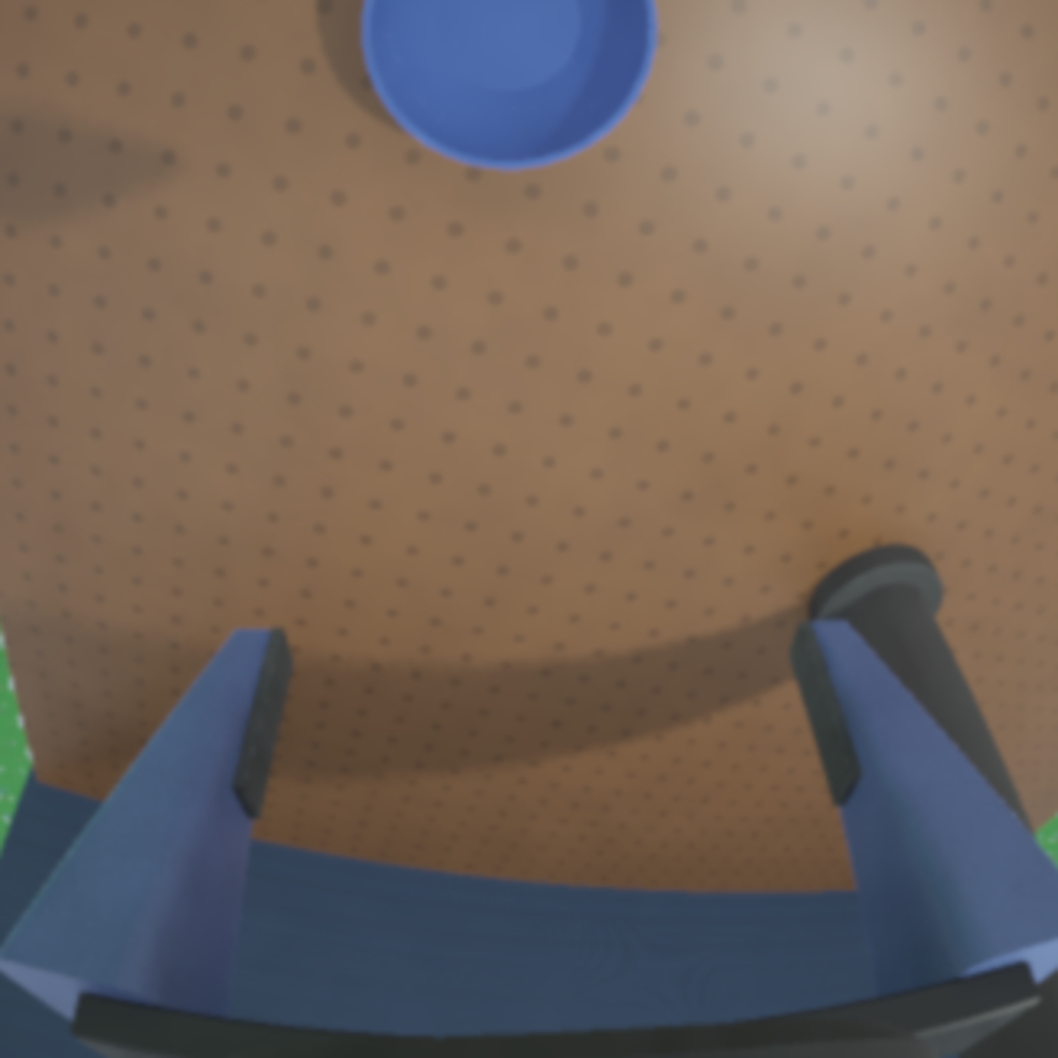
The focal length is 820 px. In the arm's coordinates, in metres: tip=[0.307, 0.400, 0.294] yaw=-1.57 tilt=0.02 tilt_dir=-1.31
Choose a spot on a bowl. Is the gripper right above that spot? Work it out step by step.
Bowl: at (511, 27)
Where the gripper would land: (512, 185)
Offset right in the picture ≈ 0.000 m
Offset up in the picture ≈ 0.068 m
Picture right, in the arm's axes = (cos(yaw), sin(yaw)) = (cos(-1.57), sin(-1.57)) = (0.001, -1.000)
Picture up, in the arm's axes = (-sin(yaw), cos(yaw)) = (1.000, 0.001)
Move = offset right × picture right + offset up × picture up = 0.000 × (0.001, -1.000) + 0.068 × (1.000, 0.001) = (0.068, 0.000) m
Goal = tip + move = (0.307, 0.400) + (0.068, 0.000) = (0.375, 0.400) m
Length of the move = √(0.068² + 0.000²) = 0.068 m
Lined up (within 0.02 m)? 0.068 ≥ 0.02, so no
